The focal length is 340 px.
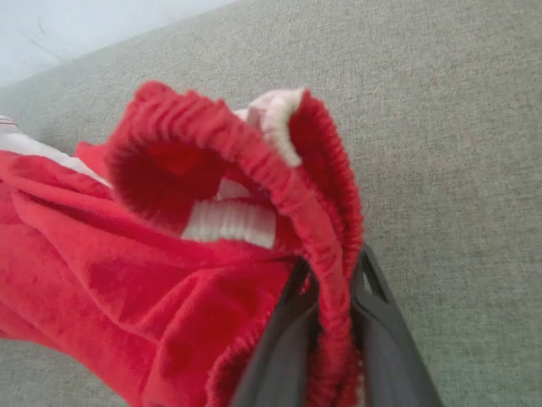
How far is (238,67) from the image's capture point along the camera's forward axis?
24.5 centimetres

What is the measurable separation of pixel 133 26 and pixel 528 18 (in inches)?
19.59

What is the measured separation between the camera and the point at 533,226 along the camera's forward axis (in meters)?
0.117

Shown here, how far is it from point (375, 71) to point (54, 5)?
0.502 m

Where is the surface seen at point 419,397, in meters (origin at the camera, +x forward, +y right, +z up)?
(0.052, 0.024, -0.032)

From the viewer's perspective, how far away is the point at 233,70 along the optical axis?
0.806 ft

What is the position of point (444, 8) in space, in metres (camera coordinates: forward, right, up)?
(0.192, 0.103, 0.119)

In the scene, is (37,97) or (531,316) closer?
(531,316)

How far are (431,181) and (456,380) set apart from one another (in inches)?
3.13

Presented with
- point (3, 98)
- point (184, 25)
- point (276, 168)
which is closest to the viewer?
point (276, 168)

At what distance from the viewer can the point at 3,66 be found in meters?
0.625

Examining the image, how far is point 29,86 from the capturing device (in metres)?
0.402

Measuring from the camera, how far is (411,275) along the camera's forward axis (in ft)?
0.428

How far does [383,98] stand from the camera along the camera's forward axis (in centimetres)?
17.6

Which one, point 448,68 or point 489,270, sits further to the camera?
point 448,68

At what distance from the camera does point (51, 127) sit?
31.3 centimetres

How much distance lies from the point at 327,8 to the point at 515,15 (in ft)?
0.410

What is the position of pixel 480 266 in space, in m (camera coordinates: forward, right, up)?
(0.120, 0.080, -0.025)

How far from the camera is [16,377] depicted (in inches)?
7.94

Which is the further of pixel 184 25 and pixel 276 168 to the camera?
pixel 184 25

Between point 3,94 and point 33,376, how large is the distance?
356 mm

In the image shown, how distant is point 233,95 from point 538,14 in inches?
7.19

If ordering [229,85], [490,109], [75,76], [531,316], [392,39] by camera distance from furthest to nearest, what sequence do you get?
[75,76] → [229,85] → [392,39] → [490,109] → [531,316]
